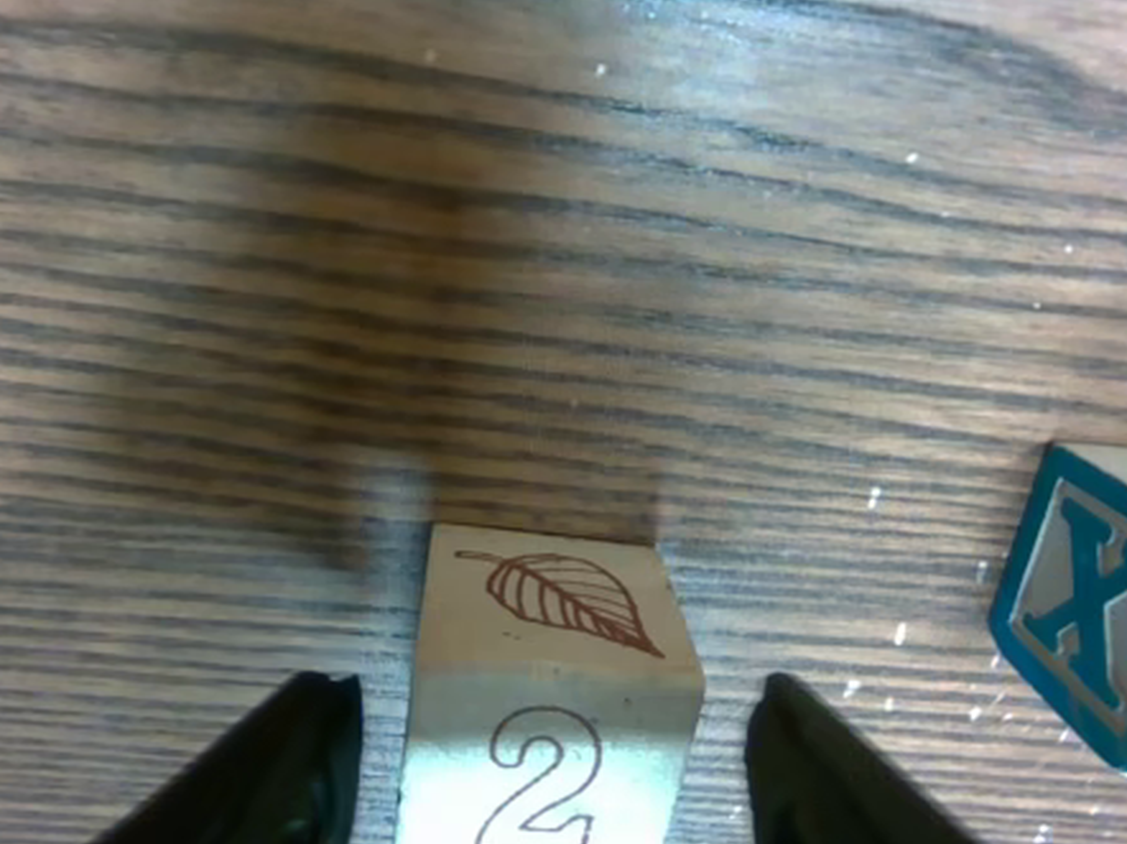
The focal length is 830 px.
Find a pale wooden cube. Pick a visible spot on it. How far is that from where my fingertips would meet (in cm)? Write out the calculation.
Where the fingertips would meet: pixel (518, 721), depth ≈ 9.5 cm
Pale wooden cube: pixel (559, 676), depth ≈ 8.4 cm
Ahead = object depth - fingertip depth = 8.4 - 9.5 = -1.1 cm
Right of the fingertips ≈ 0.4 cm
Down from the fingertips ≈ -0.9 cm
Straight-line distance = √(ahead² + right² + down²) = √((-1.1)² + 0.4² + (-0.9)²) = 1.5 cm
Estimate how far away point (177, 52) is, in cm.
9.0
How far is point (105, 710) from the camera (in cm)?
11.9
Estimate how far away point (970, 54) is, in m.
0.092
